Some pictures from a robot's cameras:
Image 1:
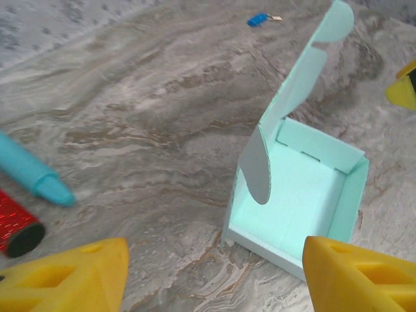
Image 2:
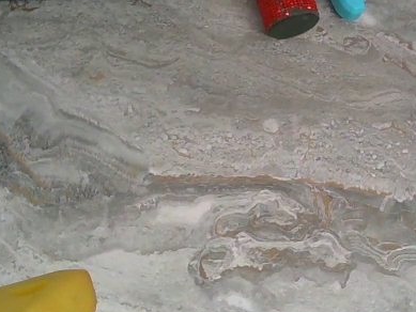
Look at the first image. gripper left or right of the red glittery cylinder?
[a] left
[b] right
[b]
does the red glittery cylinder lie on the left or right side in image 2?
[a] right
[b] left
[a]
